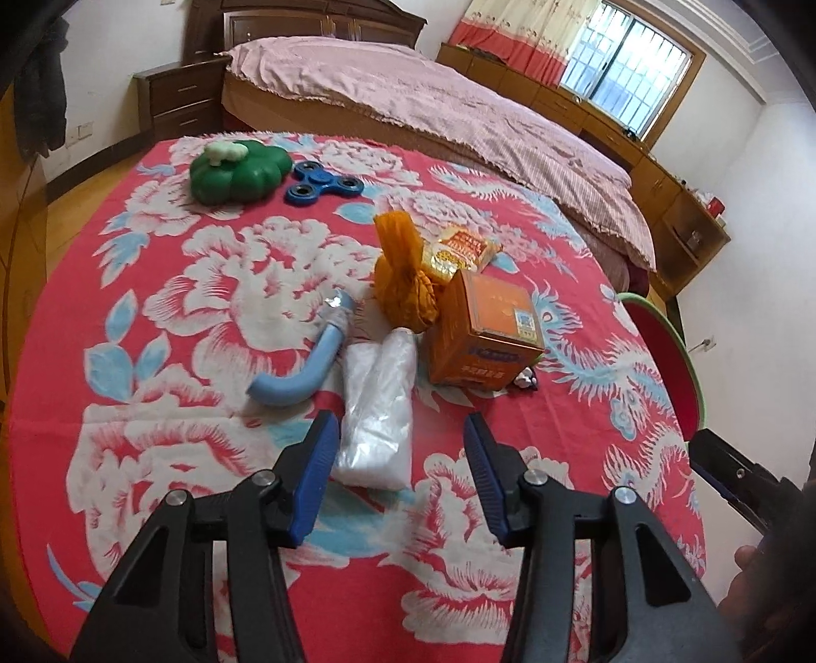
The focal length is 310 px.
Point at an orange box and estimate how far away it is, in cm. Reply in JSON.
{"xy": [485, 337], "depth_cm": 13.6}
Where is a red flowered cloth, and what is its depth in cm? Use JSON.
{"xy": [171, 300], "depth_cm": 14.9}
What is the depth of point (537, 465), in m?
0.160
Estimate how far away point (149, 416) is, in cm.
11.3
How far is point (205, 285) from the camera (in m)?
0.163
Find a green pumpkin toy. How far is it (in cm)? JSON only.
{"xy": [242, 171], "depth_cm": 19.7}
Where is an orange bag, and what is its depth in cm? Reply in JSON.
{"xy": [403, 288], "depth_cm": 16.6}
